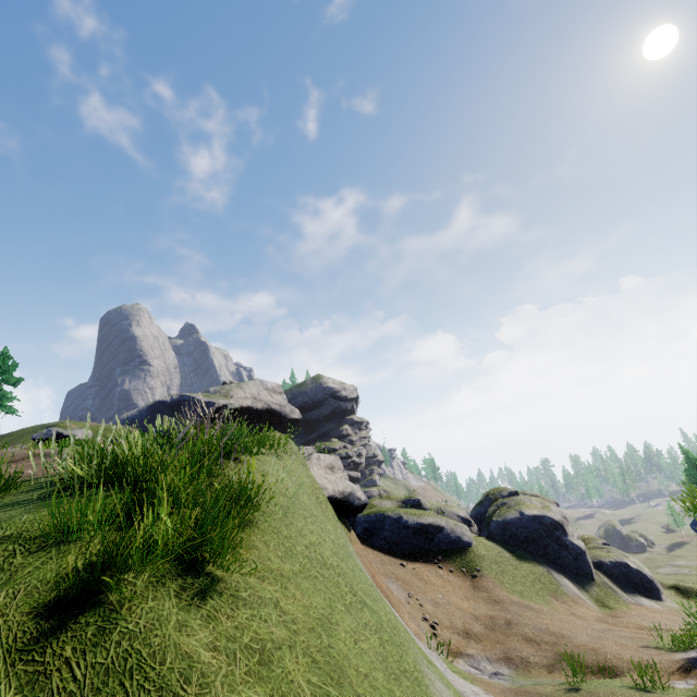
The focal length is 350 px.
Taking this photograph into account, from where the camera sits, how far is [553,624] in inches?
551

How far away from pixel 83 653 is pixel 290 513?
4.03m

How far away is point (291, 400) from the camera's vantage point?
227 ft

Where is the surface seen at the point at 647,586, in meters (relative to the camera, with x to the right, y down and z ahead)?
(18.94, 15.08, 22.08)

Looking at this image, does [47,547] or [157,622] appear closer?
[157,622]

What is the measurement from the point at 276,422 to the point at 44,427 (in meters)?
30.3

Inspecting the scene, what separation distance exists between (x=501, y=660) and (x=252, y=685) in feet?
42.9

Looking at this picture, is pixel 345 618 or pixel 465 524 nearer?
pixel 345 618

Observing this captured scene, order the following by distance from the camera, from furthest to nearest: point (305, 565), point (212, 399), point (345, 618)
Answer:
point (212, 399), point (305, 565), point (345, 618)

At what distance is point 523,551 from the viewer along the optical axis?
20.8 m

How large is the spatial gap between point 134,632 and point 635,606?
92.0 feet

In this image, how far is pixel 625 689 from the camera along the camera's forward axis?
802 centimetres

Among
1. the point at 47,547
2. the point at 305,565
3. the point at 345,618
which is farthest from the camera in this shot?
the point at 305,565

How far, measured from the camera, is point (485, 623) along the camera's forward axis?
46.1 feet

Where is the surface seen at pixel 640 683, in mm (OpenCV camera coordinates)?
(7342, 8408, 8750)

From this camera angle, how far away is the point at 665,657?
10.2m

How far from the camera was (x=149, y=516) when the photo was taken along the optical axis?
351cm

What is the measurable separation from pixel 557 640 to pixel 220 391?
51447mm

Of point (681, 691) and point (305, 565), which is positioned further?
point (681, 691)

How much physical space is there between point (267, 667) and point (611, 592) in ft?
86.8

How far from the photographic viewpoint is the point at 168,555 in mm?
3607

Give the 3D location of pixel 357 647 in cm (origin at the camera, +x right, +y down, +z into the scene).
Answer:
(12, 372, 434)

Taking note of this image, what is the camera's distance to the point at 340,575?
594 centimetres
